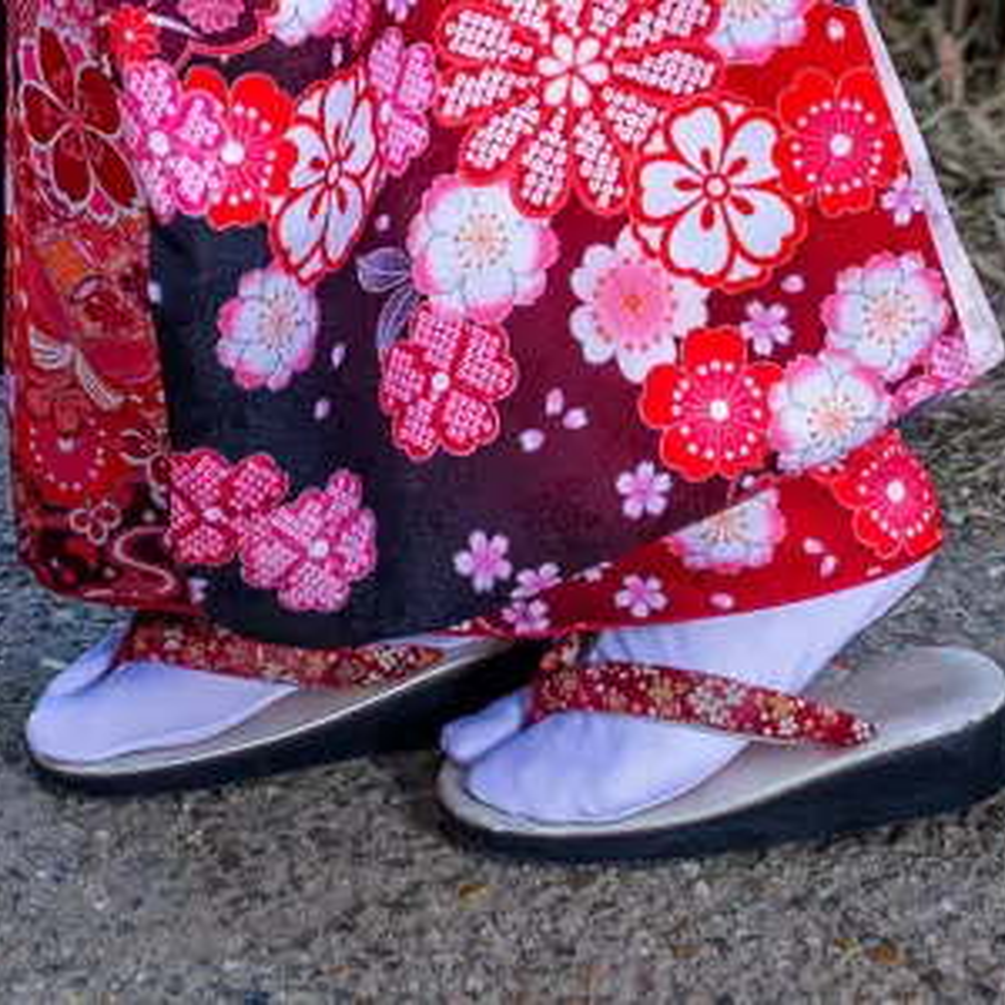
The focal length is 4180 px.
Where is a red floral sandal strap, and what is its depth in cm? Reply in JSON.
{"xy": [688, 701], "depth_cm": 161.2}
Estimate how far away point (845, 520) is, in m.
1.551
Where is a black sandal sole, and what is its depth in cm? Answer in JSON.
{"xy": [805, 805], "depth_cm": 162.7}
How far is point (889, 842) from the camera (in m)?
1.654
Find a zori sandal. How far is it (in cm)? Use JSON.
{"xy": [792, 768], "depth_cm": 161.9}
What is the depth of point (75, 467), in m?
1.624
